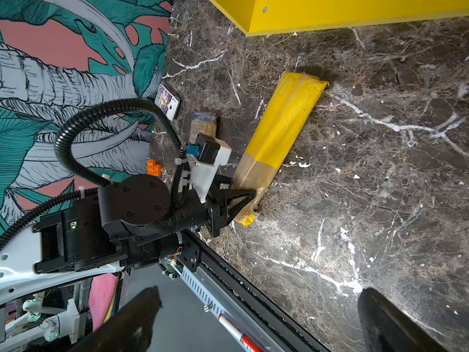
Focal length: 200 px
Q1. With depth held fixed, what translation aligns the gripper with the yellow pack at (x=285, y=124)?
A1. 4.4 cm to the right, 2.3 cm up.

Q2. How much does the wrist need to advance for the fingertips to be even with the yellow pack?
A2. 26.6 cm.

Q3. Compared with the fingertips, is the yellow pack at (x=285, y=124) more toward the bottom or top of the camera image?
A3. Top.

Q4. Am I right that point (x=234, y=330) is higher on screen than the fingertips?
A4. No.

